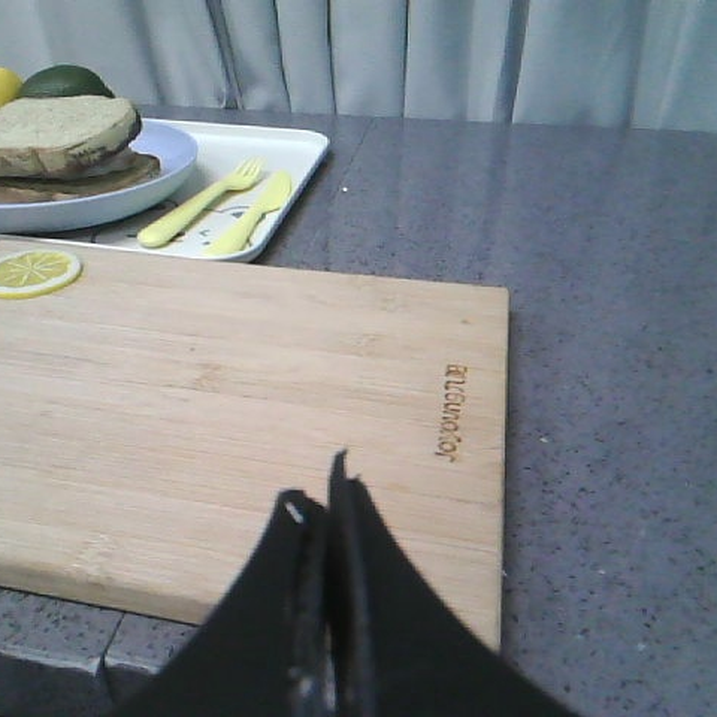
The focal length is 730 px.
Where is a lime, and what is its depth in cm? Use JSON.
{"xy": [61, 81], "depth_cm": 65.4}
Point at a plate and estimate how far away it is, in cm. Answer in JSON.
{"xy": [174, 145], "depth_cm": 62.5}
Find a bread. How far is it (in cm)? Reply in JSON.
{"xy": [51, 138], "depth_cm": 51.0}
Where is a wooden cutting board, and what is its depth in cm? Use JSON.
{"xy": [91, 441], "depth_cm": 32.2}
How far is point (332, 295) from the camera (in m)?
0.42
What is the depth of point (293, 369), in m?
0.36
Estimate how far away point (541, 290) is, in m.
0.46
